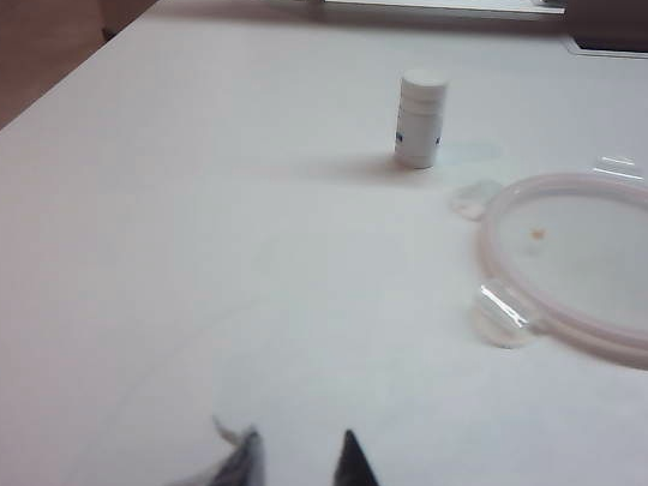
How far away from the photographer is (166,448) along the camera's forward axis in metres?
0.230

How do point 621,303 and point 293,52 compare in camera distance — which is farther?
point 293,52

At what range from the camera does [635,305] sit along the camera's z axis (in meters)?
0.284

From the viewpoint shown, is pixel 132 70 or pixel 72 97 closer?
pixel 72 97

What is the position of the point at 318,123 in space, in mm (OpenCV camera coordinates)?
(-5, -102, 461)

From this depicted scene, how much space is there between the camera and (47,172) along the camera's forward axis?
40.0 centimetres

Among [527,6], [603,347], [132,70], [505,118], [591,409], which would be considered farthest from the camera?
[527,6]

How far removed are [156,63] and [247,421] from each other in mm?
438

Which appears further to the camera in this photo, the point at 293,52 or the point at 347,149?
the point at 293,52

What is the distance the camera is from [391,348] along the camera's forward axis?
10.56 inches

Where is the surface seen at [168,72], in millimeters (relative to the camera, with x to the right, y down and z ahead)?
(-152, -167, 543)

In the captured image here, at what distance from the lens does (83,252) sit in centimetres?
32.9

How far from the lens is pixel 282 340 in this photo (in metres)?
0.274

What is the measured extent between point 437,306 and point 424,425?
0.073 meters

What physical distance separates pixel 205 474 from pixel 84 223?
19.5cm

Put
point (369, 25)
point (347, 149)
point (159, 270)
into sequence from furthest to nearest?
point (369, 25) > point (347, 149) > point (159, 270)

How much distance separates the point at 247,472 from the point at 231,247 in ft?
0.825

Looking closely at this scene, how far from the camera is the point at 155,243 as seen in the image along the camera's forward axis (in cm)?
33.5

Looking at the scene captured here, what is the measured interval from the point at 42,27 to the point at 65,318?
2.512 metres

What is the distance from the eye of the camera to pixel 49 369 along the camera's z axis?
0.263m

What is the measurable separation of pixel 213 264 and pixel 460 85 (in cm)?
32.9

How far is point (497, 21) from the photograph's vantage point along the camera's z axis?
0.686 metres

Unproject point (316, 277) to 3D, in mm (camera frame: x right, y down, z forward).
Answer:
(-4, 20, 309)
